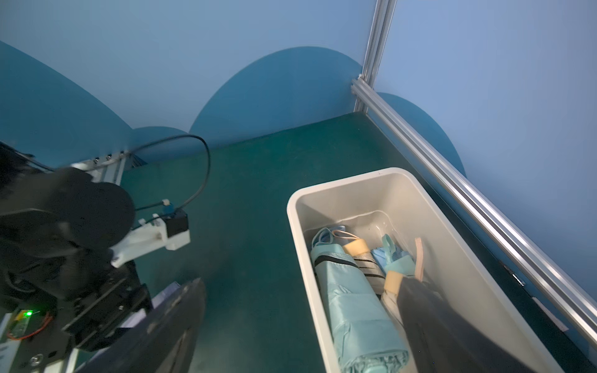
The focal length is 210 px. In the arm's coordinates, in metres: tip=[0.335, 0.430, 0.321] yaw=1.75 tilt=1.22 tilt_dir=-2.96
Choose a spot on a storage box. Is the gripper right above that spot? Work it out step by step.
Storage box: pixel (371, 200)
Spot straight below the gripper: (297, 359)
Error right in the image ≈ 0.129 m
Error up in the image ≈ 0.201 m
Image right, in the arm's axes = (cos(yaw), sin(yaw)) = (cos(1.75), sin(1.75)) = (-0.178, 0.984)
Image up, in the arm's axes = (-sin(yaw), cos(yaw)) = (-0.984, -0.178)
Move = error right × image right + error up × image up = 0.129 × (-0.178, 0.984) + 0.201 × (-0.984, -0.178) = (-0.221, 0.091) m
Target = tip + move = (0.335, 0.430) + (-0.221, 0.091) = (0.114, 0.521) m
Length of the move = √((-0.221)² + 0.091²) = 0.239 m
Lined up (within 0.02 m)? 0.239 ≥ 0.02, so no
